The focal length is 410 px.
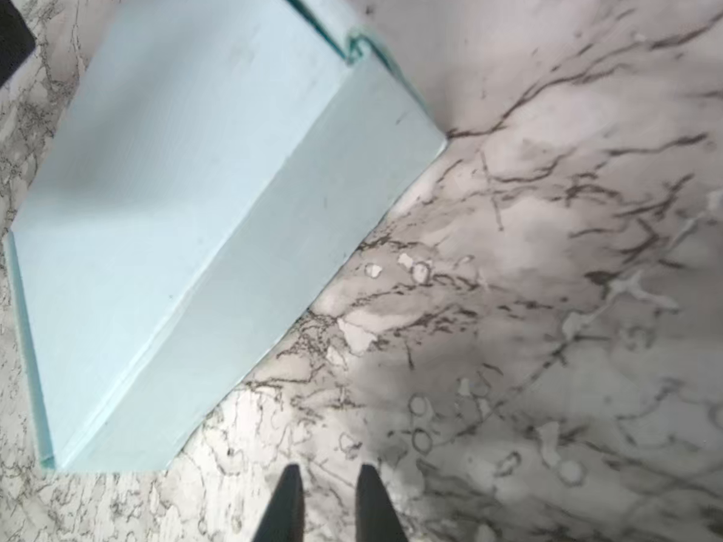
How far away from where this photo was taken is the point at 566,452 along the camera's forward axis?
0.091m

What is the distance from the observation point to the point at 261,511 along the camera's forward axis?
0.131 metres

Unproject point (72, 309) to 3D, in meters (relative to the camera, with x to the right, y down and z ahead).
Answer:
(-0.091, 0.011, 0.122)

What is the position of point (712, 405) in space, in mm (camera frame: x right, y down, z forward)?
(64, 23, 81)

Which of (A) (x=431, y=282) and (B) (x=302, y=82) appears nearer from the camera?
(B) (x=302, y=82)

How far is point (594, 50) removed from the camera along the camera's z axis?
9.5cm

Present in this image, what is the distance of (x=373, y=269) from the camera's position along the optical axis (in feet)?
0.389

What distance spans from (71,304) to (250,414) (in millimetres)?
66

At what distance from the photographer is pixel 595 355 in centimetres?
9.0

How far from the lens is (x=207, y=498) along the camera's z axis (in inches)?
5.69

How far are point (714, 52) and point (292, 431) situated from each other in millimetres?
133

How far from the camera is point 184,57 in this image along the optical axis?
0.344ft

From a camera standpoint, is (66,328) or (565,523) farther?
(66,328)

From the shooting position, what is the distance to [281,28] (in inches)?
3.43

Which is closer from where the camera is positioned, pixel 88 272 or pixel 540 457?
pixel 540 457

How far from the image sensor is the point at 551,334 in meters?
0.095

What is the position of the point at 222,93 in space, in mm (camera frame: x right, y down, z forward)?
(-34, -41, 96)

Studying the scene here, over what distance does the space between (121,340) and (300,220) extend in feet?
0.194

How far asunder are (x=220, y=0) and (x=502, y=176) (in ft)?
0.270

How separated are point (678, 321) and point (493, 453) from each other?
0.149 ft

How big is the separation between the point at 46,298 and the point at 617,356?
0.166m
